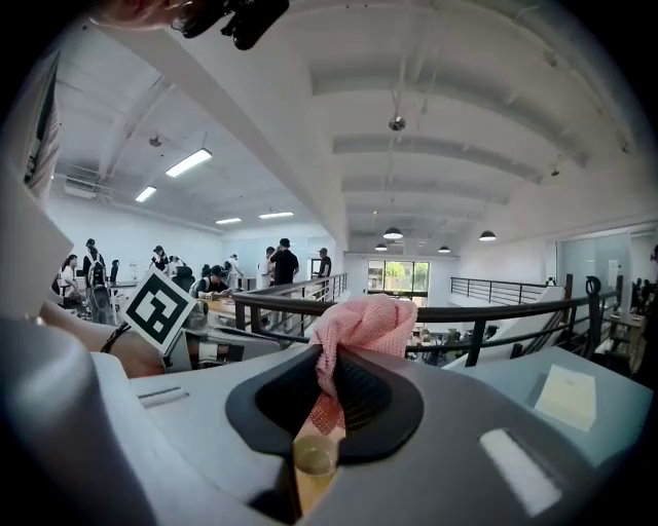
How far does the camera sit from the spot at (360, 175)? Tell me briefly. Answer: Roughly 3.96 m from the viewpoint.
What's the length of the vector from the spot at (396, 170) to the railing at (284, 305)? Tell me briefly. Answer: Roughly 4.40 m in a straight line.
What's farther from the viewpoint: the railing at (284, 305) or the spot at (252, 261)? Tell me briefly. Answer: The spot at (252, 261) is further away.
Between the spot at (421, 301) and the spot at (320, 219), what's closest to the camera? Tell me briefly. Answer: the spot at (320, 219)
